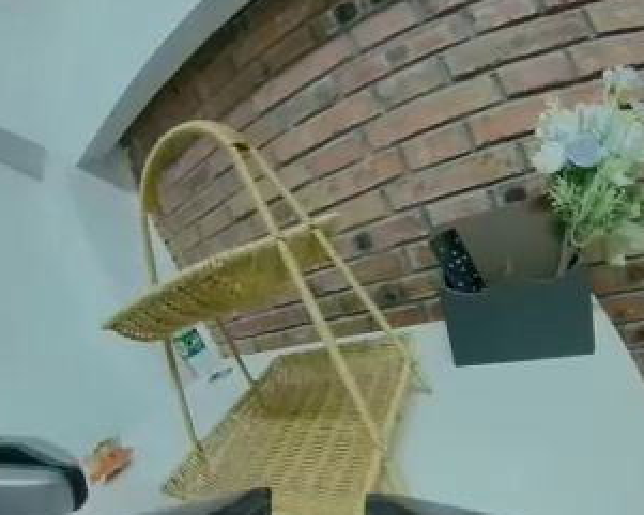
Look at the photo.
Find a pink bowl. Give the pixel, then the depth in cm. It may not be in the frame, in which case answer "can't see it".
can't see it
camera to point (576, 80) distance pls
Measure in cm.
41.7
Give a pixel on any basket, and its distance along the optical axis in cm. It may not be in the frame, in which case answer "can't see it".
(298, 417), 34.5 cm
